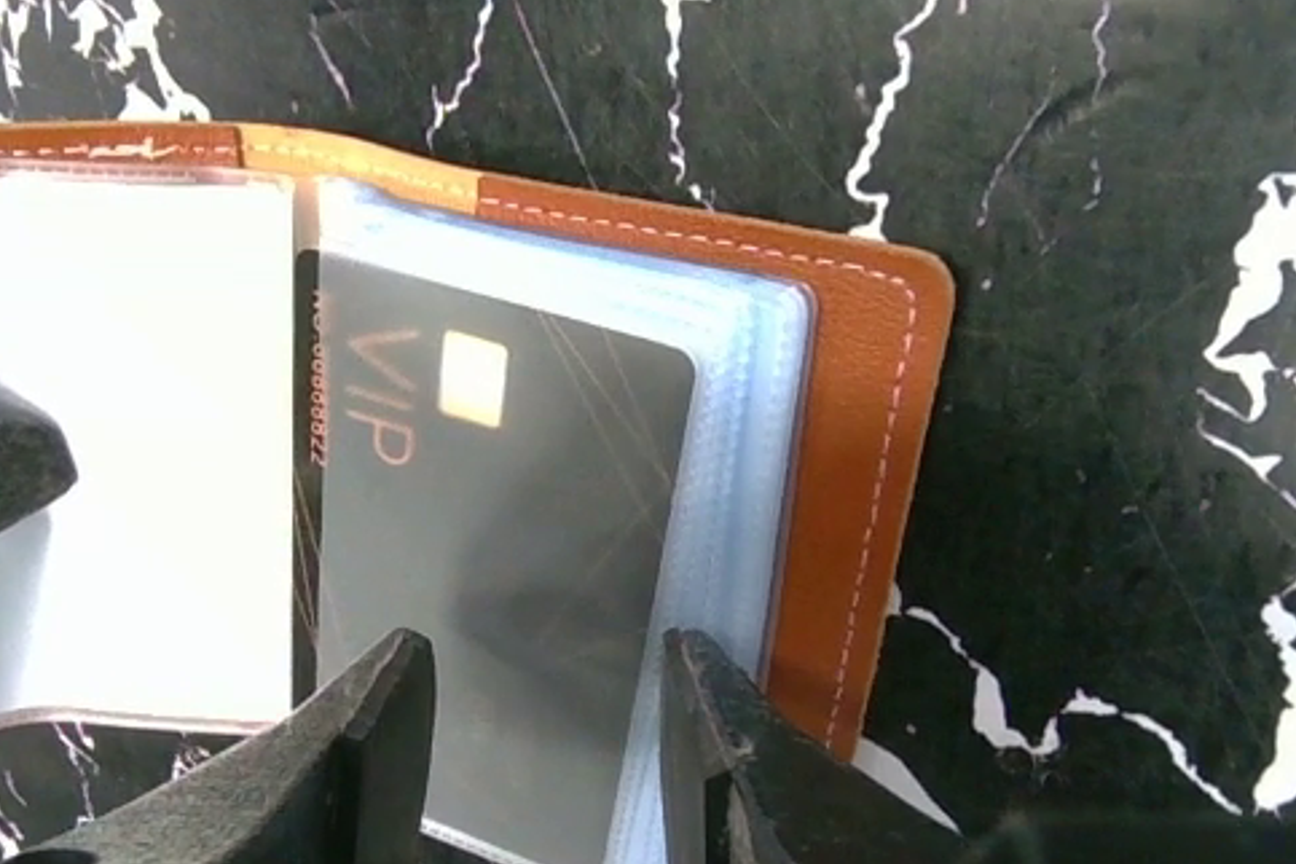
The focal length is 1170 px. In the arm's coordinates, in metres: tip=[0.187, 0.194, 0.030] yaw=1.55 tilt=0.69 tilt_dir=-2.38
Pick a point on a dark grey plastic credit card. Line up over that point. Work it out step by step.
Dark grey plastic credit card: at (511, 535)
Spot straight below the gripper: (583, 618)
Gap right in the image ≈ -0.010 m
Gap up in the image ≈ 0.010 m
Image right, in the arm's axes = (cos(yaw), sin(yaw)) = (cos(1.55), sin(1.55)) = (0.021, 1.000)
Image up, in the arm's axes = (-sin(yaw), cos(yaw)) = (-1.000, 0.021)
Move = gap right × image right + gap up × image up = -0.010 × (0.021, 1.000) + 0.010 × (-1.000, 0.021) = (-0.010, -0.010) m
New position = tip + move = (0.187, 0.194) + (-0.010, -0.010) = (0.177, 0.184) m
Length of the move = √((-0.010)² + (-0.010)²) = 0.014 m
Lined up already (within 0.02 m)? 0.014 < 0.02, so yes
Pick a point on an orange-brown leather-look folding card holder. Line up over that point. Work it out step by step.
Orange-brown leather-look folding card holder: at (870, 436)
Spot straight below the gripper: (583, 618)
Gap right in the image ≈ 0.035 m
Gap up in the image ≈ 0.030 m
Image right, in the arm's axes = (cos(yaw), sin(yaw)) = (cos(1.55), sin(1.55)) = (0.021, 1.000)
Image up, in the arm's axes = (-sin(yaw), cos(yaw)) = (-1.000, 0.021)
Move = gap right × image right + gap up × image up = 0.035 × (0.021, 1.000) + 0.030 × (-1.000, 0.021) = (-0.029, 0.036) m
New position = tip + move = (0.187, 0.194) + (-0.029, 0.036) = (0.158, 0.230) m
Length of the move = √((-0.029)² + 0.036²) = 0.046 m
Lined up already (within 0.02 m)? 0.046 ≥ 0.02, so no
